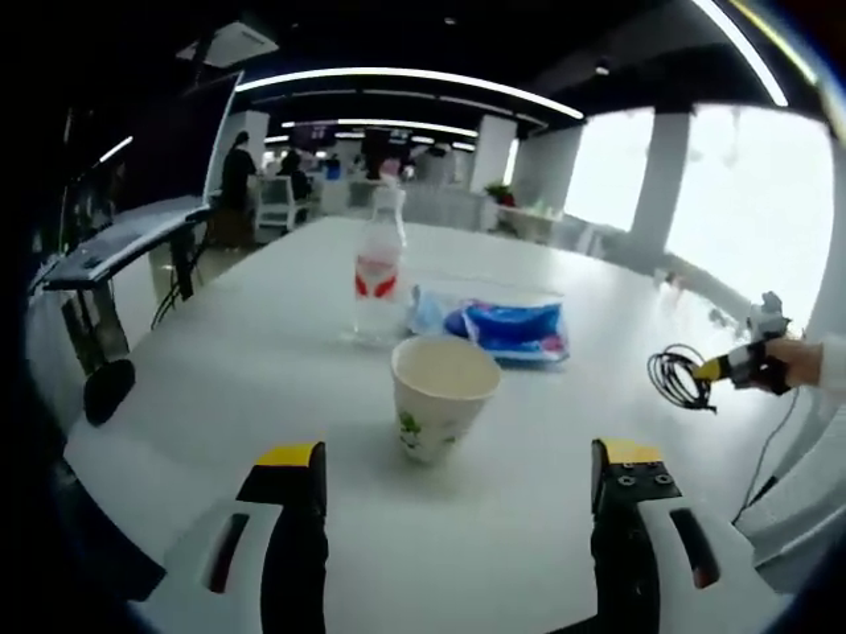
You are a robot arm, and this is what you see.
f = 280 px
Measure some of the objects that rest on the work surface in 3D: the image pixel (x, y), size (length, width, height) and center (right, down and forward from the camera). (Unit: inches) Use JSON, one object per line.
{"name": "white paper cup", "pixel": [442, 383], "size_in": [2.9, 2.5, 3.2], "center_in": [0.4, 2.6, 8.0]}

